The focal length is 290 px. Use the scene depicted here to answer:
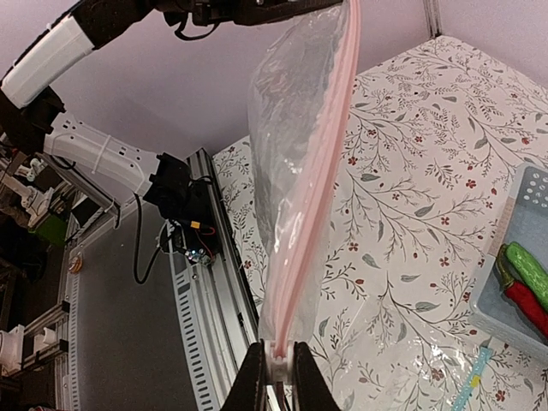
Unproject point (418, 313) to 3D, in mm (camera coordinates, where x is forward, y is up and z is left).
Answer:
(318, -137, -179)

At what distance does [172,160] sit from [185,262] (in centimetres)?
19.0

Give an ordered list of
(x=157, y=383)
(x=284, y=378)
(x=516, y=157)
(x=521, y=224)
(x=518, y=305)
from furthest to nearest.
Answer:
(x=157, y=383) > (x=516, y=157) > (x=521, y=224) > (x=518, y=305) > (x=284, y=378)

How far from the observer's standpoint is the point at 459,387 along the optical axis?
0.800ft

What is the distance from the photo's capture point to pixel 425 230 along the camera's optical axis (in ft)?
1.23

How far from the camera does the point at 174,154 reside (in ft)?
2.31

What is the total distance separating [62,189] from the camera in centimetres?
100.9

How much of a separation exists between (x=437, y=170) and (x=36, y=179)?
1.42m

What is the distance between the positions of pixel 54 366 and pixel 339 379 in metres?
0.70

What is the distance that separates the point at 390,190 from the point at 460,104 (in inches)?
9.76

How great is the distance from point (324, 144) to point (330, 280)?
32.8cm

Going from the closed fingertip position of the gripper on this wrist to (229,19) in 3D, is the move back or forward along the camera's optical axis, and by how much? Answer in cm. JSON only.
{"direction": "forward", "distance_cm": 10.5}

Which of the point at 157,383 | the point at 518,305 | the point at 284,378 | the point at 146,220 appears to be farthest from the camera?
the point at 146,220

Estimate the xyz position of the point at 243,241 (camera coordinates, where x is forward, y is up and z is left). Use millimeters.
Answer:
(497, -65, 54)

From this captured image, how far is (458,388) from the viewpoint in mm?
244

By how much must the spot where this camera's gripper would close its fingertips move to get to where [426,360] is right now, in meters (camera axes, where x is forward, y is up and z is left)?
(0.188, -0.133, -0.179)

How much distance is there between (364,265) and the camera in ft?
1.27

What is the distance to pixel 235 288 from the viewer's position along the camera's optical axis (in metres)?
0.45

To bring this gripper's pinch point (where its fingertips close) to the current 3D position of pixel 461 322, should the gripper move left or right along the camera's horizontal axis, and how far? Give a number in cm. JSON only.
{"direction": "right", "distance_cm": 22.6}

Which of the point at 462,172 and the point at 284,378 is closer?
the point at 284,378

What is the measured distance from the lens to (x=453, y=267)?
0.33m

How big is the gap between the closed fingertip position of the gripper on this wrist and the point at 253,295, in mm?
348

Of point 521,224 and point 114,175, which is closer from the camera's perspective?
point 521,224

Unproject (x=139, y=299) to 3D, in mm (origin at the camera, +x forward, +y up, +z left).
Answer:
(519, -190, 271)

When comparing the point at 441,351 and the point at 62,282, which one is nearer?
the point at 441,351

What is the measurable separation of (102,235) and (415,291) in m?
0.75

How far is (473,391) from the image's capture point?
234 mm
